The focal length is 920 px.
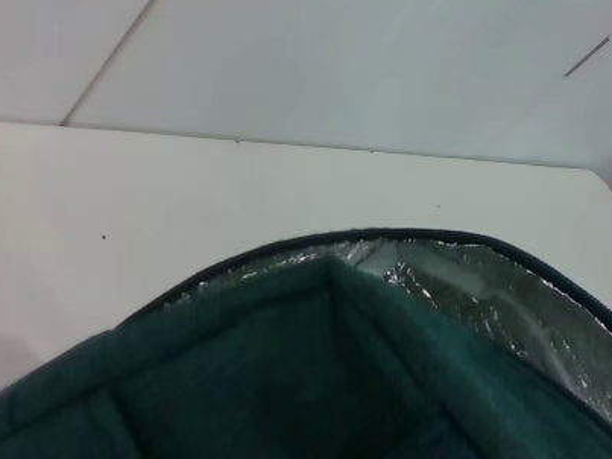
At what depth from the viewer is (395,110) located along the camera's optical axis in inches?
24.38

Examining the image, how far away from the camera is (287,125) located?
1.880 feet

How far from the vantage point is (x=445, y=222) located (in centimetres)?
67.2

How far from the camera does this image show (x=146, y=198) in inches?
19.20

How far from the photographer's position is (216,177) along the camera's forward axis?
533 mm

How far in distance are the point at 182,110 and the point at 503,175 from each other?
35.4 cm

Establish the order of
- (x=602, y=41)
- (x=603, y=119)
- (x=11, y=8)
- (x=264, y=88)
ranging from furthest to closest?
(x=603, y=119)
(x=602, y=41)
(x=264, y=88)
(x=11, y=8)

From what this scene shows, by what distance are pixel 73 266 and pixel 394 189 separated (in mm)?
281

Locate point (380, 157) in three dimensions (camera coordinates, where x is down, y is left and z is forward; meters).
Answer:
(-0.052, -0.053, 0.662)

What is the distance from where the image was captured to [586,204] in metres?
0.86

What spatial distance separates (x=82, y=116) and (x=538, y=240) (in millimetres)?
413

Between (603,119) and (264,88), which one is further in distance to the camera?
(603,119)

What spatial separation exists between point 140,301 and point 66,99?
0.10 metres

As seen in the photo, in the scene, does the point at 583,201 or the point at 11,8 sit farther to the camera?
the point at 583,201

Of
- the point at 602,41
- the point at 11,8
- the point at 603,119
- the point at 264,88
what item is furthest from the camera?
the point at 603,119

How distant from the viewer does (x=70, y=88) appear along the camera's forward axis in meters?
0.45

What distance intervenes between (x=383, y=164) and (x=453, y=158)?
9.6 cm

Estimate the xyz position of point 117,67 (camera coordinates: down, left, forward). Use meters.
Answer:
(-0.078, 0.090, 0.453)

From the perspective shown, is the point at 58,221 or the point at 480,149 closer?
the point at 58,221

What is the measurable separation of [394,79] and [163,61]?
0.563 ft

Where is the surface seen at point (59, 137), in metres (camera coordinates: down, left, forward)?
(-0.046, 0.122, 0.471)

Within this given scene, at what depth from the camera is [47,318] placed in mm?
405

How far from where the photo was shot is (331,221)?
1.911ft
